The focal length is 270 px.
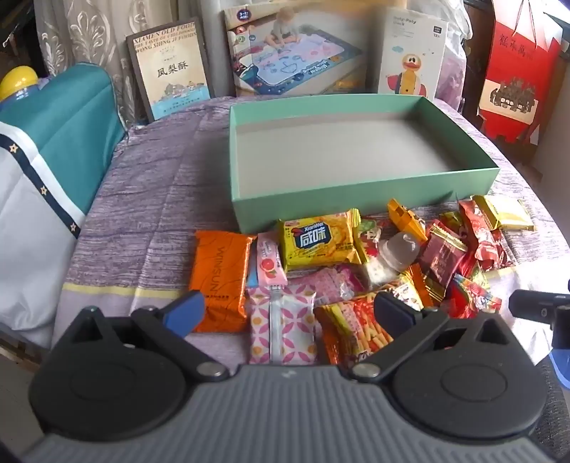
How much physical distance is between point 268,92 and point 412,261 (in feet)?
1.657

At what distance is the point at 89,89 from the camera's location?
1.203 feet

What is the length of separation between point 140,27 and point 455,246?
707 millimetres

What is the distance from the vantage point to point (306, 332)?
0.723ft

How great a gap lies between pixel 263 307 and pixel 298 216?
11.3 cm

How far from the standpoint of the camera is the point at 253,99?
0.546 meters

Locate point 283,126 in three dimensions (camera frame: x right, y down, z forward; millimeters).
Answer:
(-7, -184, 453)

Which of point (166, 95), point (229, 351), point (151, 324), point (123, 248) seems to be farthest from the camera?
point (166, 95)

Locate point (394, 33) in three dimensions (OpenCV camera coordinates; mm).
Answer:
(217, -394, 394)

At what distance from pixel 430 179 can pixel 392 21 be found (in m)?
0.363

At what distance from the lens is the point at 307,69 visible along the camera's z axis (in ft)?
1.725

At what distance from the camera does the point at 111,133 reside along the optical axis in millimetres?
482

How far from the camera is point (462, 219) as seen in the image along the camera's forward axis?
27.5 centimetres

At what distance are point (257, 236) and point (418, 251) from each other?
17.7cm

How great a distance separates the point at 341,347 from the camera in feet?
0.661

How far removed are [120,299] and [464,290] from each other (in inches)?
14.37

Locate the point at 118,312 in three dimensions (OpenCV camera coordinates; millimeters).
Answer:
(-190, 95, 245)

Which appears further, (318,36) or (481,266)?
(318,36)

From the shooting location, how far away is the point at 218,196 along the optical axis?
0.352m

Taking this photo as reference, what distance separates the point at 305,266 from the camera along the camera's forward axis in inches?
10.49

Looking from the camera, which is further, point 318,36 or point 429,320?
point 318,36

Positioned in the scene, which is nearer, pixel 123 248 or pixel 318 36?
pixel 123 248

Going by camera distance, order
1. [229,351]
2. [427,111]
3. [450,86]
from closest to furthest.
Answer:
[229,351] → [427,111] → [450,86]
